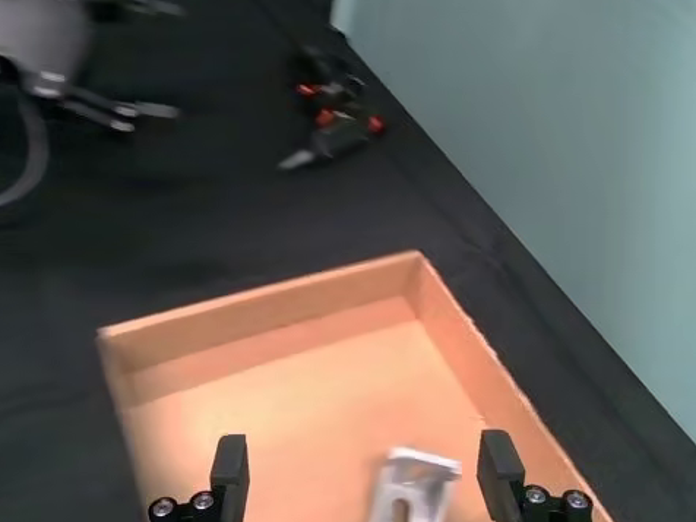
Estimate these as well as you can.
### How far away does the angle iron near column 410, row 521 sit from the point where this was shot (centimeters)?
29.7 cm

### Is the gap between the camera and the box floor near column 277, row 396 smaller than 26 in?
Yes

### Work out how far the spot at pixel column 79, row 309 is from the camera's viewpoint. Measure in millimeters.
330 mm

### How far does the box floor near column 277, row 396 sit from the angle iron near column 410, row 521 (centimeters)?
9.7 cm

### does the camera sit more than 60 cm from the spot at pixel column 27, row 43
No

